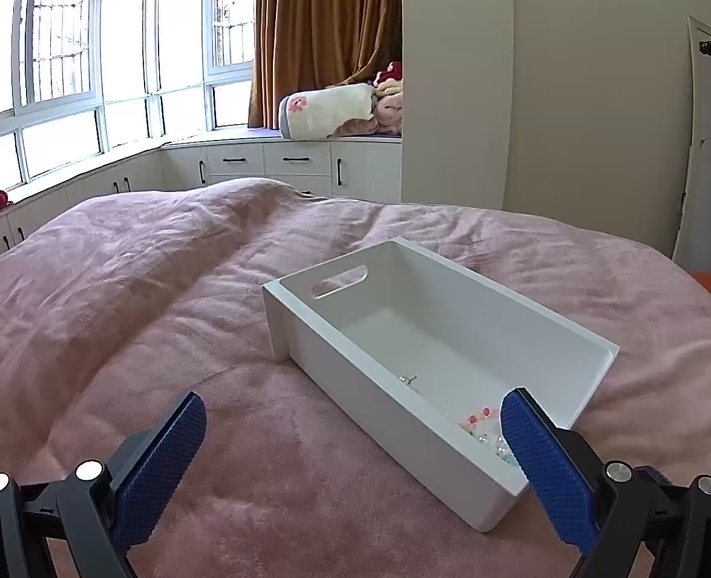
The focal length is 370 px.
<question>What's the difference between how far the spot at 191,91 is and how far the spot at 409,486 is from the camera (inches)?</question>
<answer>80.2</answer>
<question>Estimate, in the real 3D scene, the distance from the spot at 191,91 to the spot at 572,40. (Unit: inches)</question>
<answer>98.5</answer>
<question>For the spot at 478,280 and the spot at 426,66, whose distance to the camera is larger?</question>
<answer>spot at 426,66</answer>
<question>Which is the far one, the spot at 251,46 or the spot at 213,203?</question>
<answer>spot at 251,46</answer>
